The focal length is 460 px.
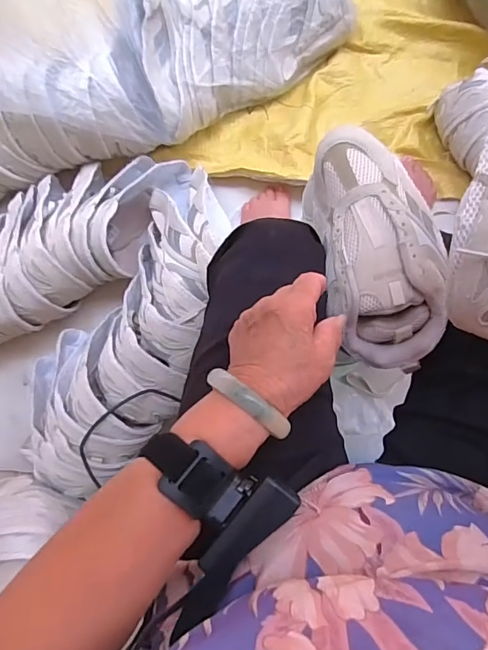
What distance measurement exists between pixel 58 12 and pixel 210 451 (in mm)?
728

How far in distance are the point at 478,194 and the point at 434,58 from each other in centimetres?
76.5

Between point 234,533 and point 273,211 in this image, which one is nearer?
point 234,533

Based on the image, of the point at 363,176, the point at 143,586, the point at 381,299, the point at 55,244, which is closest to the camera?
the point at 143,586

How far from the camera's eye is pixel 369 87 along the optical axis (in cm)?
86.2

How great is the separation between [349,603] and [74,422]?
1.769 ft

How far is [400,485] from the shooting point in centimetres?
34.4

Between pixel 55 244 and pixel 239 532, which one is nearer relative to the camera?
pixel 239 532

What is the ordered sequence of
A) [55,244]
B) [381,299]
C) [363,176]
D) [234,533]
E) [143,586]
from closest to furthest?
1. [143,586]
2. [234,533]
3. [381,299]
4. [363,176]
5. [55,244]

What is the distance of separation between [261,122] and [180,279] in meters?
0.364

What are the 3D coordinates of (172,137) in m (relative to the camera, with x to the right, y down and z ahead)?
(-0.108, -0.307, 0.791)

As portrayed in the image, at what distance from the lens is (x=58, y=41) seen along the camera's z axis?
28.21 inches

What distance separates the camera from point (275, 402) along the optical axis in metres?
0.292

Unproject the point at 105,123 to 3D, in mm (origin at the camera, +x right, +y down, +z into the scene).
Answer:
(-199, -303, 741)

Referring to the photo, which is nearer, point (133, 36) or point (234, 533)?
point (234, 533)

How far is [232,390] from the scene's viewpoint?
29.5 centimetres

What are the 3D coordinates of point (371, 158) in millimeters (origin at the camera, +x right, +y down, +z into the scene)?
(125, -158, 432)

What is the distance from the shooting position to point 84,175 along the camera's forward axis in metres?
0.791

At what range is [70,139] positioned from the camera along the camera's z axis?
76.7 centimetres

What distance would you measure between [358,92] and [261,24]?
0.206m

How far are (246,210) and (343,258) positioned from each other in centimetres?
45.5

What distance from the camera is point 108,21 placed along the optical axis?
726 millimetres

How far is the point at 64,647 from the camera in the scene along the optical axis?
0.237m
